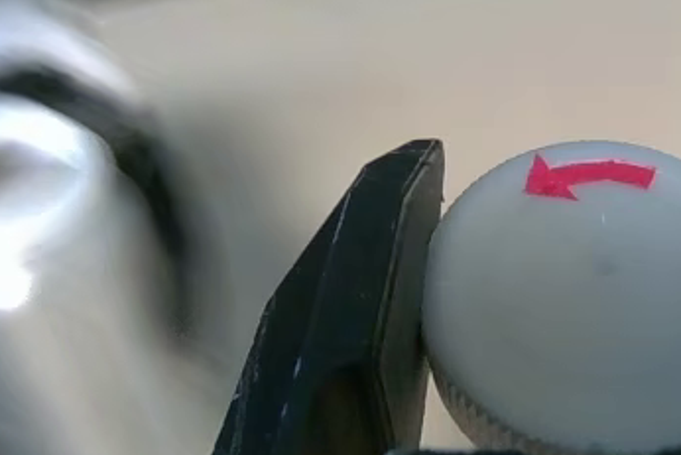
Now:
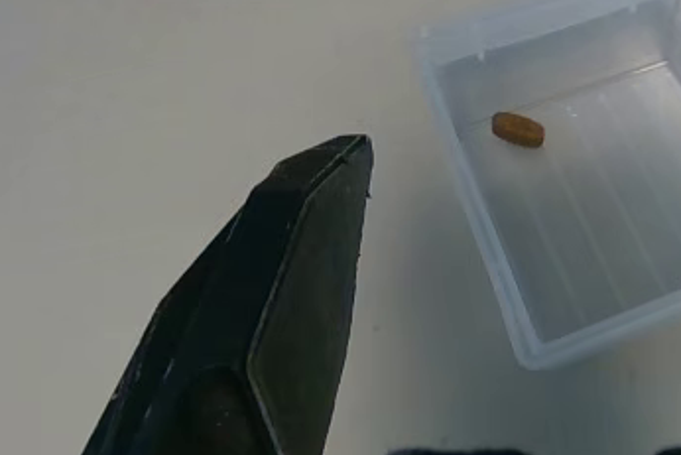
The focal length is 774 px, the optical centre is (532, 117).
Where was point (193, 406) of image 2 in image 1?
on the gripper
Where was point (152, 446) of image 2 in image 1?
on the gripper
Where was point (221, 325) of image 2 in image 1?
on the gripper
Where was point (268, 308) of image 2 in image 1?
on the gripper
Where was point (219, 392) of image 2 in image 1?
on the gripper
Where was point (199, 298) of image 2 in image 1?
on the gripper
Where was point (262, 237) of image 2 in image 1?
on the gripper
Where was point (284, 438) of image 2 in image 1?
on the gripper
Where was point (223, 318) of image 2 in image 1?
on the gripper
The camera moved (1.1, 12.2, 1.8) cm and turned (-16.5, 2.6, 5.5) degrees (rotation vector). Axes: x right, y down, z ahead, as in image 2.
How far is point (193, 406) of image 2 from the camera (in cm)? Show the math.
Match in image 1: it moves with the camera, so can't triangulate
Estimated depth ≈ 7.1 cm
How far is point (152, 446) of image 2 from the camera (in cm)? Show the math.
Match in image 1: it moves with the camera, so can't triangulate
Estimated depth ≈ 6.5 cm
